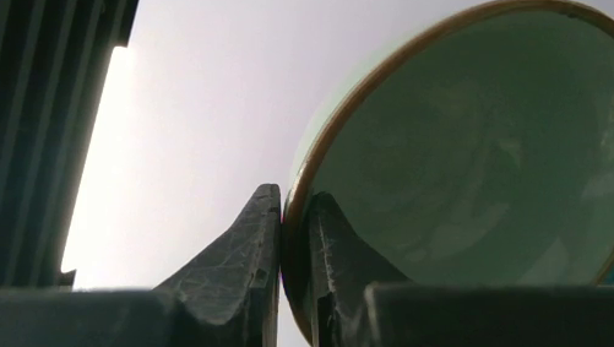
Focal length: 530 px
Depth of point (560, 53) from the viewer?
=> I'd estimate 0.154 meters.
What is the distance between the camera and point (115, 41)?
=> I'd estimate 2.598 meters.
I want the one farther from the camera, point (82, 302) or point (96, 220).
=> I think point (96, 220).
